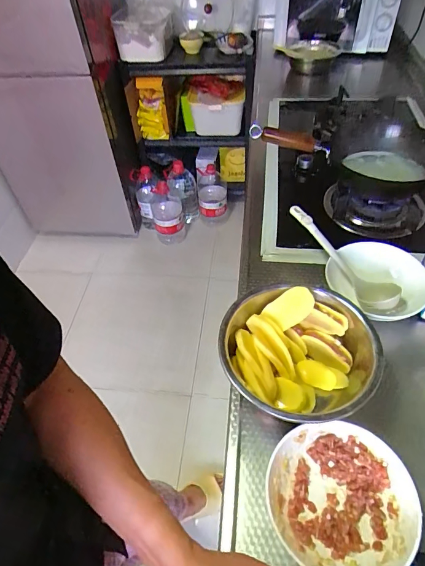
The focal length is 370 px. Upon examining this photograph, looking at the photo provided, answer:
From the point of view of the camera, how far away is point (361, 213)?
0.827 m

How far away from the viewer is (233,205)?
1907 millimetres

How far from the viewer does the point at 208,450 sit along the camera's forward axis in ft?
4.272

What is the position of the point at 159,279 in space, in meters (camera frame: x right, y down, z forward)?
(-0.267, -0.017, 1.883)

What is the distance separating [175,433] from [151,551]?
982mm

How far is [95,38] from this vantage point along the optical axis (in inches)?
55.76

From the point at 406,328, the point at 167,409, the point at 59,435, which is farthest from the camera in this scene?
the point at 167,409

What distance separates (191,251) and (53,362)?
1.566 meters

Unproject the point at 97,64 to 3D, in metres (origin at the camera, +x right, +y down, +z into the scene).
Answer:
(-0.451, -0.862, 1.476)

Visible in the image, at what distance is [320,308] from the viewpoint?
2.008 feet

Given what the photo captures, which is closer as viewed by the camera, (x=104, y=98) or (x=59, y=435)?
(x=59, y=435)

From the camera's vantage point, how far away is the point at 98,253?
2.002m

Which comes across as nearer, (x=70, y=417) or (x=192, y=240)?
(x=70, y=417)

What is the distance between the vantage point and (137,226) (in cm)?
192.6

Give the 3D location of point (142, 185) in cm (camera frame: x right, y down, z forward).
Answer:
(-33.8, -47.6, 182.0)

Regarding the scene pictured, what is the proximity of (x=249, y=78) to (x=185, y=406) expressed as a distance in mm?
1323

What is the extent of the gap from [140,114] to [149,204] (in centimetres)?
41.1

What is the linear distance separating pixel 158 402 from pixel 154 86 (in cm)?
130.4

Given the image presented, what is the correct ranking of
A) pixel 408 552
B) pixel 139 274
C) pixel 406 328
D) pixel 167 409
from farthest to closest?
pixel 139 274 > pixel 167 409 > pixel 406 328 > pixel 408 552

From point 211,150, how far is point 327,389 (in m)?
1.536

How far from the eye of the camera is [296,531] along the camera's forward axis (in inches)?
18.04

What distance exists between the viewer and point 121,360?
5.416 feet

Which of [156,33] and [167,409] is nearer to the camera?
[167,409]
